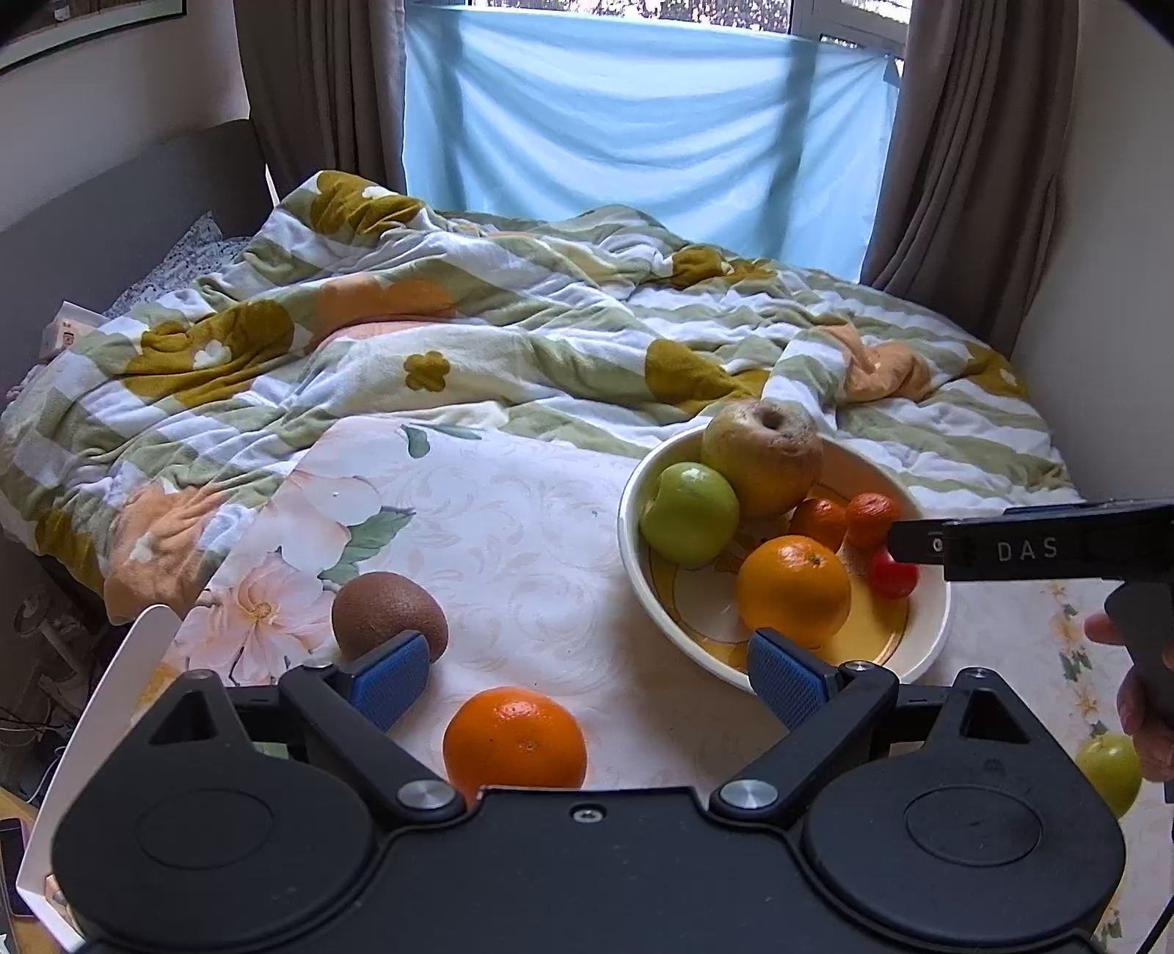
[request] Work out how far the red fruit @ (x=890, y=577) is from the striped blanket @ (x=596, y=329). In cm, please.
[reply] 60.8 cm
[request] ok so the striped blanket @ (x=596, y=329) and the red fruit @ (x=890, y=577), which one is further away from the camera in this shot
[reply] The striped blanket
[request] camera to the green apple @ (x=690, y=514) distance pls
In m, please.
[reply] 0.269 m
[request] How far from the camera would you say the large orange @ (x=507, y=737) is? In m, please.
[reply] 0.191 m
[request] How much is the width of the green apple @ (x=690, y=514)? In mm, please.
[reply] 45 mm
